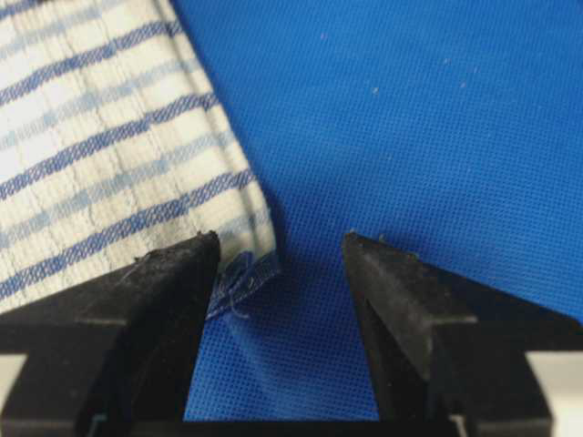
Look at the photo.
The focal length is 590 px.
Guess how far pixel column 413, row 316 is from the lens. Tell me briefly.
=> Maybe 10.0 centimeters.
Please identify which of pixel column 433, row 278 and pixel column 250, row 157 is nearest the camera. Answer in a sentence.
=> Pixel column 433, row 278 is closer.
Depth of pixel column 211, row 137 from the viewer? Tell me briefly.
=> Looks like 18.5 centimeters.
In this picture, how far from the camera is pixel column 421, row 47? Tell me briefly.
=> Maybe 19.2 centimeters.
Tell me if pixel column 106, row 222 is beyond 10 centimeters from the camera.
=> Yes
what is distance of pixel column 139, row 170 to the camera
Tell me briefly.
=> About 18.4 centimeters from the camera.
